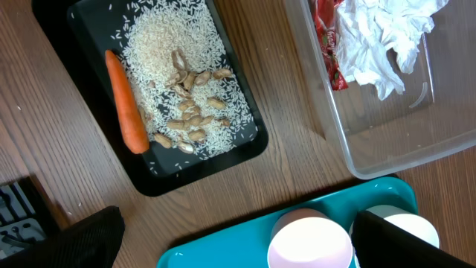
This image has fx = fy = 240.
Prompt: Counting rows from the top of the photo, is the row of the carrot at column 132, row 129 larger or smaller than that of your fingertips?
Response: Smaller

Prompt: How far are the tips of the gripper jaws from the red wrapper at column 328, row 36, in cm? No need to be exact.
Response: Around 25 centimeters

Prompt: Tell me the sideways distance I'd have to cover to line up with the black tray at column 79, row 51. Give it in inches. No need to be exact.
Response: Left 8 inches

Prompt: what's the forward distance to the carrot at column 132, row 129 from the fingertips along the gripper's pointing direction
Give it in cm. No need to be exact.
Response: Around 21 centimeters

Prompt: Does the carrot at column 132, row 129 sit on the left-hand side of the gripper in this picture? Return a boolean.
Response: True

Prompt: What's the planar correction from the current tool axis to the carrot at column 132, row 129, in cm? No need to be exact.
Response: Left 14 centimeters / down 6 centimeters

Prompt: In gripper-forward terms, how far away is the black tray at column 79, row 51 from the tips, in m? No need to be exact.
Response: Around 0.24 meters

